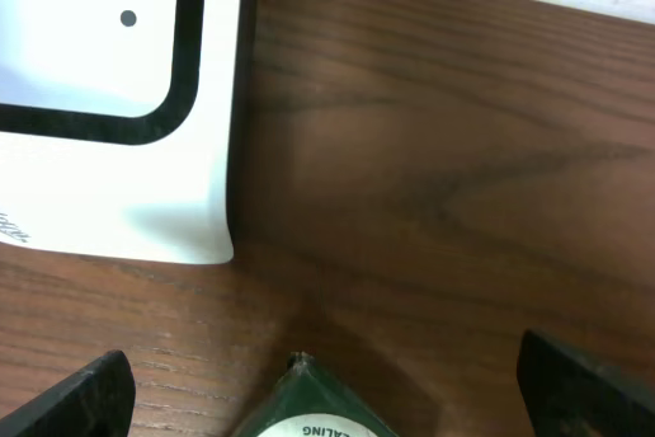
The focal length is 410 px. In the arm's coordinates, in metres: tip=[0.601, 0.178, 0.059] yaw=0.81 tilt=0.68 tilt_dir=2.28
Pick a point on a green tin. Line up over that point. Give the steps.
Green tin: at (316, 436)
Going straight down, the gripper lands at: (302, 365)
Error right in the image ≈ 0.004 m
Error up in the image ≈ -0.019 m
Image right, in the arm's axes = (cos(yaw), sin(yaw)) = (cos(0.81), sin(0.81)) = (0.689, 0.724)
Image up, in the arm's axes = (-sin(yaw), cos(yaw)) = (-0.724, 0.689)
Move = error right × image right + error up × image up = 0.004 × (0.689, 0.724) + (-0.019) × (-0.724, 0.689) = (0.017, -0.010) m
Goal = tip + move = (0.601, 0.178) + (0.017, -0.010) = (0.618, 0.168) m
Distance to move = √(0.017² + (-0.010)²) = 0.01972 m
Lined up before the move (within 0.02 m)? 0.01972 < 0.02, so yes
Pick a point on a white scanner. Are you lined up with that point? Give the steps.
White scanner: at (61, 114)
Going straight down, the gripper lands at: (302, 365)
Error right in the image ≈ -0.061 m
Error up in the image ≈ 0.059 m
Image right, in the arm's axes = (cos(yaw), sin(yaw)) = (cos(0.81), sin(0.81)) = (0.689, 0.724)
Image up, in the arm's axes = (-sin(yaw), cos(yaw)) = (-0.724, 0.689)
Move = error right × image right + error up × image up = -0.061 × (0.689, 0.724) + 0.059 × (-0.724, 0.689) = (-0.085, -0.004) m
Goal = tip + move = (0.601, 0.178) + (-0.085, -0.004) = (0.516, 0.174) m
Distance to move = √((-0.085)² + (-0.004)²) = 0.085 m
Lined up (within 0.02 m)? 0.085 ≥ 0.02, so no
